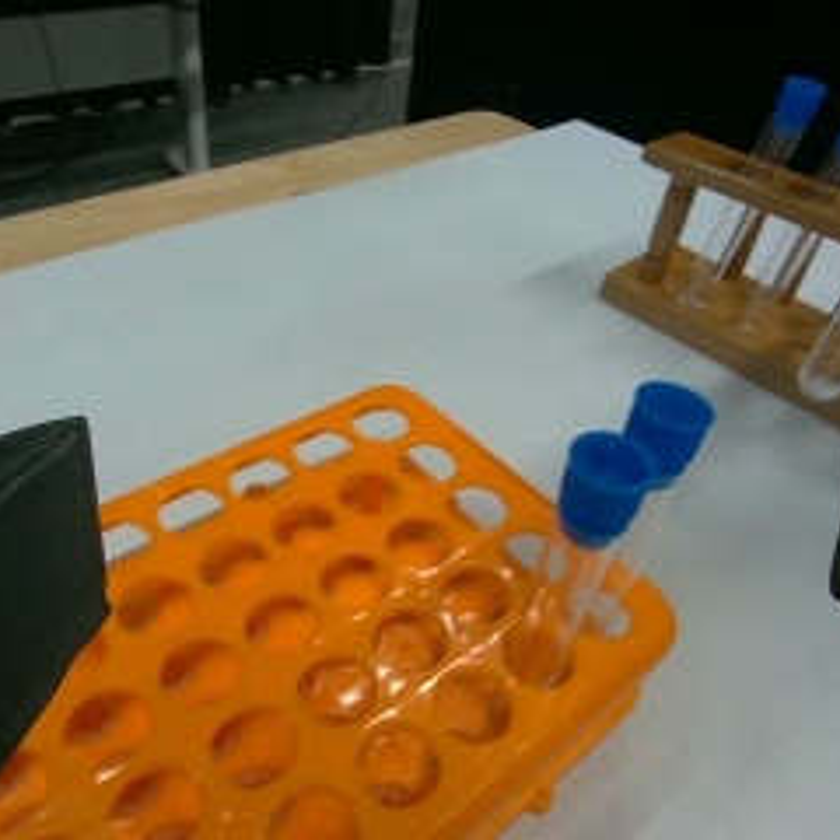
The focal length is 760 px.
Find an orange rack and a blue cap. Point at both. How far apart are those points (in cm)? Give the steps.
Orange rack: at (288, 701), depth ≈ 17.1 cm
Blue cap: at (610, 481), depth ≈ 14.3 cm
Difference in the image plane ≈ 8.3 cm
Depth difference = 17.1 − 14.3 = 2.8 cm
Total distance = √(difference in the image plane² + depth difference²) = √(8.3² + 2.8²) = 8.8 cm
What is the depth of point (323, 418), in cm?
24.5
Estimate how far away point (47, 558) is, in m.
0.076
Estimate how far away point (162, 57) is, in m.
1.688
